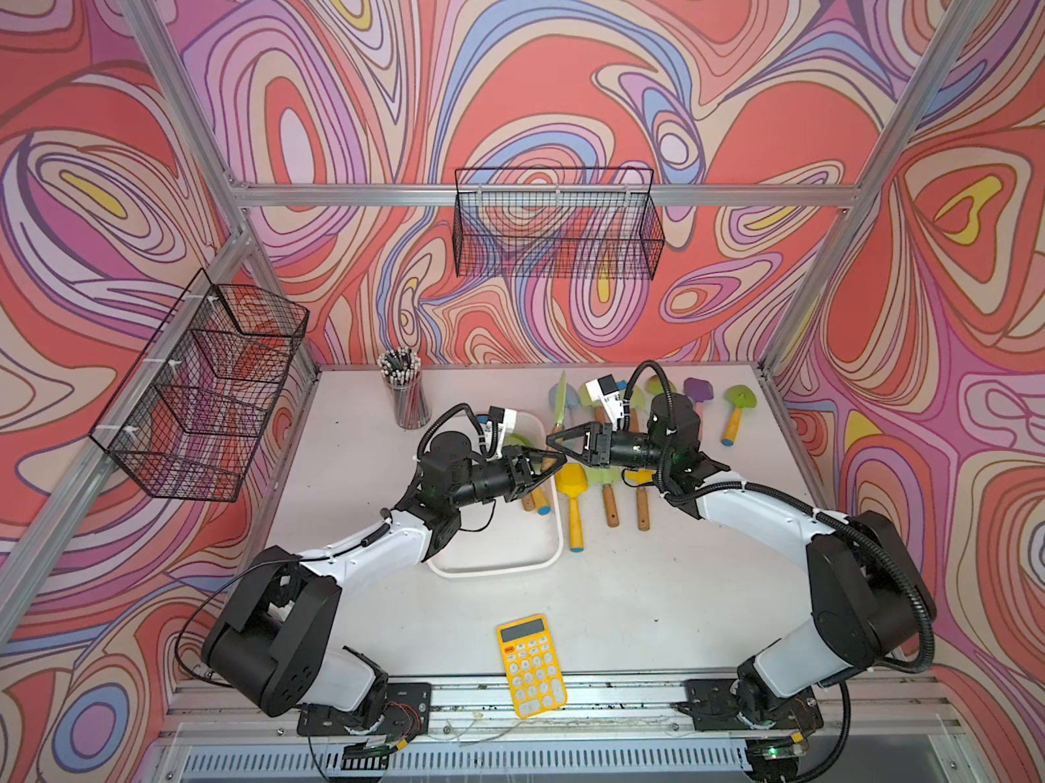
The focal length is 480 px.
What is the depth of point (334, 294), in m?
1.098
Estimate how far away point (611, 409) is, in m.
0.760
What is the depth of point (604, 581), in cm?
88.7
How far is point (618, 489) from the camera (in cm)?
99.8
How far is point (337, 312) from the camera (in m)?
1.135
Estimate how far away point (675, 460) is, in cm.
68.1
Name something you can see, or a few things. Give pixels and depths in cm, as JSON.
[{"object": "pencil cup", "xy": [400, 366], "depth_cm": 97.2}]
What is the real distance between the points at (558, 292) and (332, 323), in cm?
55.0
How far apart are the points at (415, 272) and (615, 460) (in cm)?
63.1
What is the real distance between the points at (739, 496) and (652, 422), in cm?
15.4
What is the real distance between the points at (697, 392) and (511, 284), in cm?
52.2
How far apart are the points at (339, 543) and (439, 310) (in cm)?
72.2
